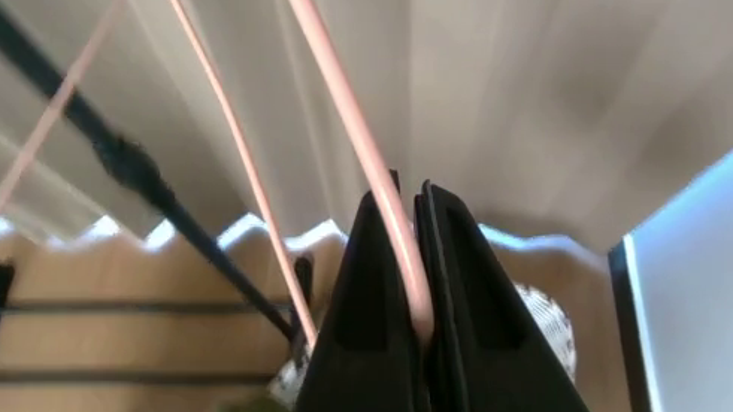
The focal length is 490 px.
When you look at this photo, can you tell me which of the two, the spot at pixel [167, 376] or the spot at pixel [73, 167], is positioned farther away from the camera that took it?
The spot at pixel [167, 376] sits farther back.
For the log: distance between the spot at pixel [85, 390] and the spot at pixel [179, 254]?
Roughly 13.3 inches in a straight line.
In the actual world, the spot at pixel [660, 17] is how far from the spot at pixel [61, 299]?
Roughly 48.7 inches in a straight line.
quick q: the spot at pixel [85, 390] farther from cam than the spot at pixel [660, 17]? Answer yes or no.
yes
